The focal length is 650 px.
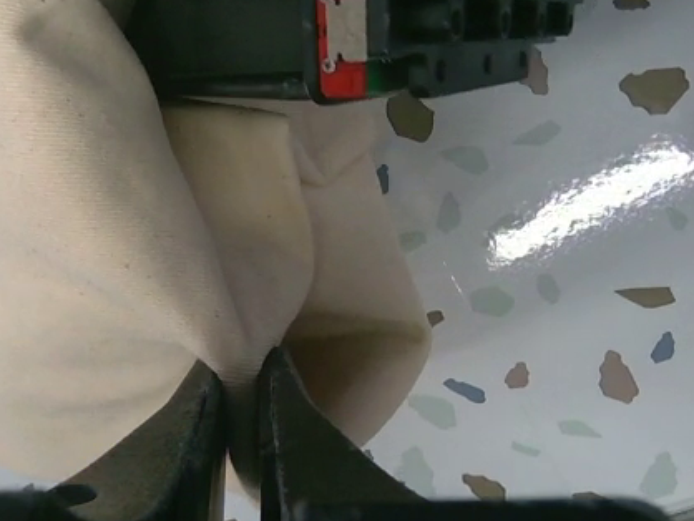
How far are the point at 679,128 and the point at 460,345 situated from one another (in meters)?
0.104

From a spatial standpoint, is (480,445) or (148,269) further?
(480,445)

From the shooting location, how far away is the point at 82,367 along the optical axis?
0.521ft

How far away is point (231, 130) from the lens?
159 millimetres

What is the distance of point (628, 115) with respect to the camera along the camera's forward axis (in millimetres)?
218

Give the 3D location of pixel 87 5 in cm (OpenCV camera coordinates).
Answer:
(-5.4, -5.3, 12.9)

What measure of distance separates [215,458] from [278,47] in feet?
0.265

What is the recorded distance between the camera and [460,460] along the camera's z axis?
26.1 centimetres

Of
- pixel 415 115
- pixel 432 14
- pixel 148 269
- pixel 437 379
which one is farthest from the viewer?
pixel 437 379

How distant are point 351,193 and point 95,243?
8.6 centimetres

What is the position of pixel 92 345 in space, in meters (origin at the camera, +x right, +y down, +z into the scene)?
(-0.062, 0.021, 0.152)

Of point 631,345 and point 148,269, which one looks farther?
point 631,345

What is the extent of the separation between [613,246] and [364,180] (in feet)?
0.303

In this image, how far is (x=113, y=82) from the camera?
0.427ft

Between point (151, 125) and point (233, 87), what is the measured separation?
1.9 cm

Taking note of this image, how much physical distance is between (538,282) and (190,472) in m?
0.180

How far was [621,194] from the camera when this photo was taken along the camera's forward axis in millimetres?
225

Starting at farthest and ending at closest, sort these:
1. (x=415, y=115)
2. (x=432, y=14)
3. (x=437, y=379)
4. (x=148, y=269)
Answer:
(x=437, y=379) → (x=415, y=115) → (x=148, y=269) → (x=432, y=14)

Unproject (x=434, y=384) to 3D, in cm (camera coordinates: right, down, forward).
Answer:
(3.3, 4.8, 25.4)

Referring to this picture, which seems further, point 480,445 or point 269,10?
point 480,445

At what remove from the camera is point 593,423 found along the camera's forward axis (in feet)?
0.815

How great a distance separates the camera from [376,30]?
0.092 meters

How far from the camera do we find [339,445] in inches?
3.55
